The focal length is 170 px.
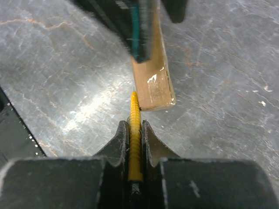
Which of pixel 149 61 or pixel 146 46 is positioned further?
pixel 149 61

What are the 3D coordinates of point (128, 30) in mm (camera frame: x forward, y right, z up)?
(110, -7, 48)

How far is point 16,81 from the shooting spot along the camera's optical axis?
314mm

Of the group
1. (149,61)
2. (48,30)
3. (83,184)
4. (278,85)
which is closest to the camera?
(83,184)

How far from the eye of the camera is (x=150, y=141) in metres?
0.102

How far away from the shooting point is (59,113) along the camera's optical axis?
0.997 feet

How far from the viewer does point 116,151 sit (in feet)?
0.297

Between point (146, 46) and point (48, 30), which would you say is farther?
point (48, 30)

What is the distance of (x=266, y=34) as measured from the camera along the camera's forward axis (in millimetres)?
277

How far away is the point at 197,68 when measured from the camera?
285 millimetres

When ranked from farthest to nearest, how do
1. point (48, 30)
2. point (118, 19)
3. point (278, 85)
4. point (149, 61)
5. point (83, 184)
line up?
point (48, 30) → point (278, 85) → point (149, 61) → point (118, 19) → point (83, 184)

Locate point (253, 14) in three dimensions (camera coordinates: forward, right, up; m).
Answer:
(0.280, 0.190, 0.150)

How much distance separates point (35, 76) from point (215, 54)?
0.322 meters

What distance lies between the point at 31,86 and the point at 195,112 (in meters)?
0.295

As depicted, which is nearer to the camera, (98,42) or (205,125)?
(205,125)

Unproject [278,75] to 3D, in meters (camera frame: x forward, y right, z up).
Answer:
(0.272, 0.226, 0.048)

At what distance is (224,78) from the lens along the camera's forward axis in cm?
28.0

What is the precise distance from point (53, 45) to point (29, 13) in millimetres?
79

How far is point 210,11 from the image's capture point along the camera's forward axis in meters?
0.287

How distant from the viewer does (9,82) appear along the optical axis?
12.42 inches

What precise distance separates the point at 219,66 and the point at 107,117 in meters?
0.208

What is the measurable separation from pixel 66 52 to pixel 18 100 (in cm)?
12.8

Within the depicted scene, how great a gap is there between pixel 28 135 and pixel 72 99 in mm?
105
